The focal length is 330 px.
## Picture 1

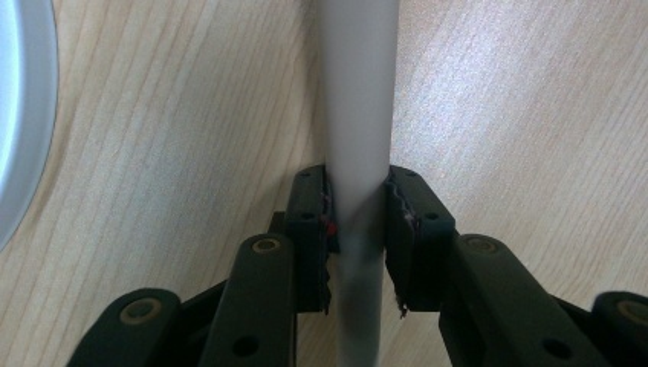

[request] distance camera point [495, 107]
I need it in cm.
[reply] 10.4 cm
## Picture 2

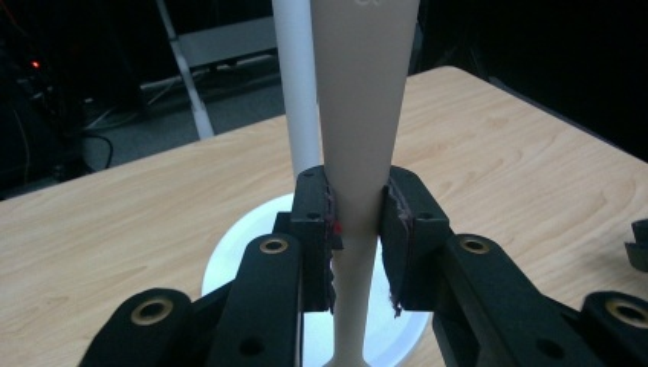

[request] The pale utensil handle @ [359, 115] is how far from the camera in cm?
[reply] 7.5 cm
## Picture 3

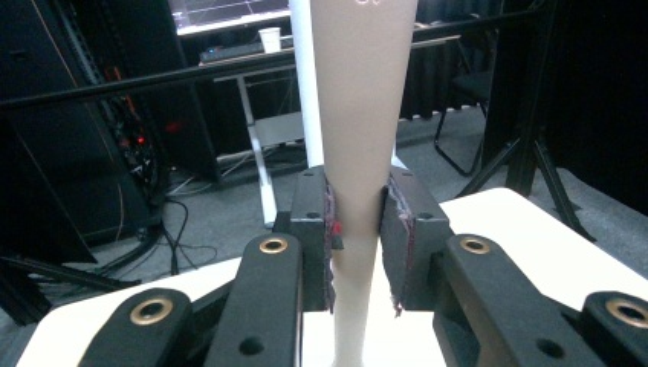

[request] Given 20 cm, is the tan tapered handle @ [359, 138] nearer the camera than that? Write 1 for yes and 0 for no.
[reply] 1
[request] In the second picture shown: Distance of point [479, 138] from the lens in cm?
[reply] 45.0 cm
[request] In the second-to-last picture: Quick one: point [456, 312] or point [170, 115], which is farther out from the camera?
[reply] Point [170, 115]
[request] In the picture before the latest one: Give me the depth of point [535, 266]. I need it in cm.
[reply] 30.4 cm
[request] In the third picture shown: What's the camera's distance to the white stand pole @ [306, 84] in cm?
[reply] 22.3 cm
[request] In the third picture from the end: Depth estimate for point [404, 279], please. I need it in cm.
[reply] 7.7 cm
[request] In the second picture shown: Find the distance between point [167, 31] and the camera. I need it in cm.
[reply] 137.8 cm
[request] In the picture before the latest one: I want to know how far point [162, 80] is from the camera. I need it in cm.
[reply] 191.5 cm
